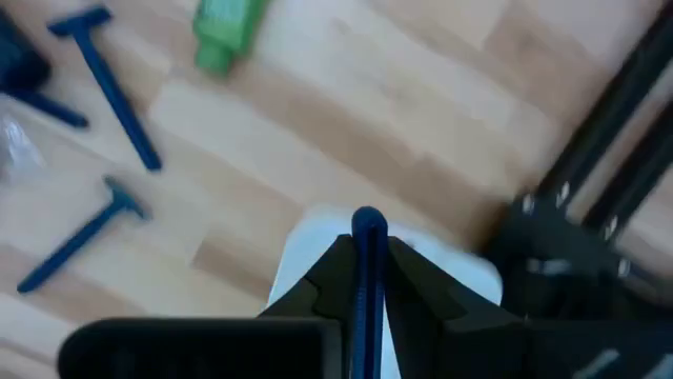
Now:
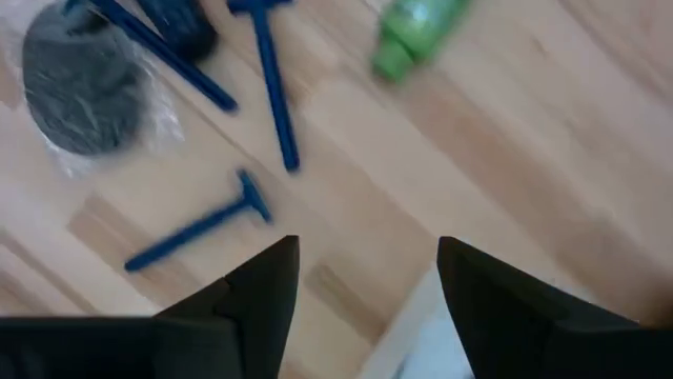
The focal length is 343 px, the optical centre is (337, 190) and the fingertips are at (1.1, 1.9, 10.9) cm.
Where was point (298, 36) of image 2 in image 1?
[128, 49]
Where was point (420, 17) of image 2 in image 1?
[224, 18]
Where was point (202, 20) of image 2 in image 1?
[25, 49]
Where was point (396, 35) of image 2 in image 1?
[210, 36]
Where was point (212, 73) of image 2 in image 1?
[56, 96]
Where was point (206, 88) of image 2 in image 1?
[53, 111]
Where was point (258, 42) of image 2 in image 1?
[86, 61]
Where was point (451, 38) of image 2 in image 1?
[264, 29]
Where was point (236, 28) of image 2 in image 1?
[66, 52]
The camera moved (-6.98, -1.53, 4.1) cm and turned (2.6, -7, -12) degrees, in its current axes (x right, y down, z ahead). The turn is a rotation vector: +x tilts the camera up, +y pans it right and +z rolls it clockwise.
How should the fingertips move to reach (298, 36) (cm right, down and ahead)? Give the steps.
Same point in image 1: (128, 49)
Lens distortion: small
Corrected for the turn = (128, 49) rotated by (-2.6, 7, 12) degrees = (214, 41)
Parallax in x = 214 - 298 = -84 px
Pixels from centre = 214 - 337 = -123 px
Depth = (focal length * move right - pixels from centre * move ahead) / parallax = (343 * (-6.98) - (-123) * 4.1) / (-84) = (-2394.14 - (-504.3)) / (-84) = -1889.84 / (-84) = 22.5 cm
Right of the camera = (x - centre x) * depth / focal length = (298 - 337) * 22.5 / 343 = -2.6 cm
Down from the camera = (y - centre y) * depth / focal length = (36 - 190) * 22.5 / 343 = -10.1 cm
From the fingertips = (right, down, depth) - fingertips = (-2.6, -10.1, 22.5) - (1.1, 1.9, 10.9) = (-3.7, -12.0, 11.6) cm
Between the fingers? no
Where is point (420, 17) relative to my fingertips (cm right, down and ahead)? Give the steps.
Same point in image 1: (224, 18)
Lens distortion: small
Corrected for the turn = (224, 18) rotated by (-2.6, 7, 12) degrees = (305, 27)
Parallax in x = 305 - 420 = -115 px
Pixels from centre = 305 - 337 = -32 px
Depth = (focal length * move right - pixels from centre * move ahead) / parallax = (343 * (-6.98) - (-32) * 4.1) / (-115) = (-2394.14 - (-131.2)) / (-115) = -2262.94 / (-115) = 19.7 cm
Right of the camera = (x - centre x) * depth / focal length = (420 - 337) * 19.7 / 343 = 4.8 cm
Down from the camera = (y - centre y) * depth / focal length = (17 - 190) * 19.7 / 343 = -9.9 cm
From the fingertips = (right, down, depth) - fingertips = (4.8, -9.9, 19.7) - (1.1, 1.9, 10.9) = (3.7, -11.8, 8.8) cm
Between the fingers? no
